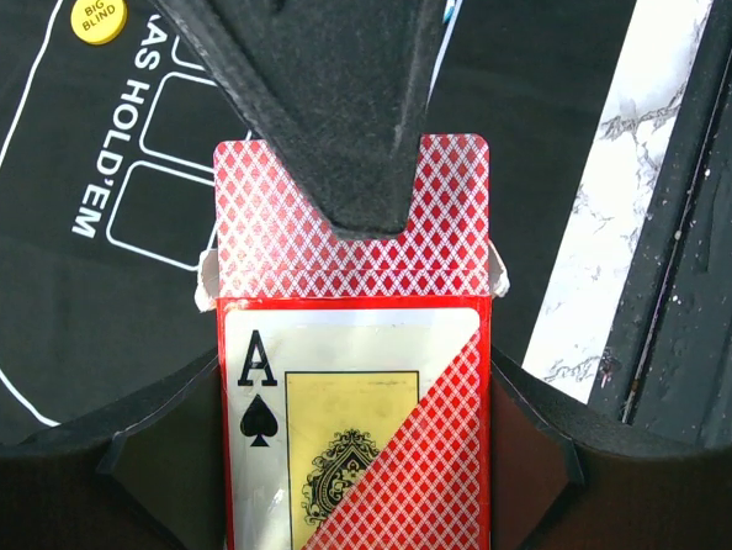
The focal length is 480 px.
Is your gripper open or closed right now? It is partly open, with its fingers on either side of a playing card box.
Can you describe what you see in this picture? A red and white playing card box with its flap open sits between two dark gripper fingers above a black Hold'em poker mat, with a yellow BIG BLIND disc at the top left and a white marbled strip on the right.
Depth estimate for the yellow BIG BLIND disc at (97, 12), please. Report lengths in cm. Answer in a sentence. That's 42.4 cm.
How far back from the lens is point (237, 243)? Report lengths in cm. Answer in a sentence. The depth is 11.4 cm.
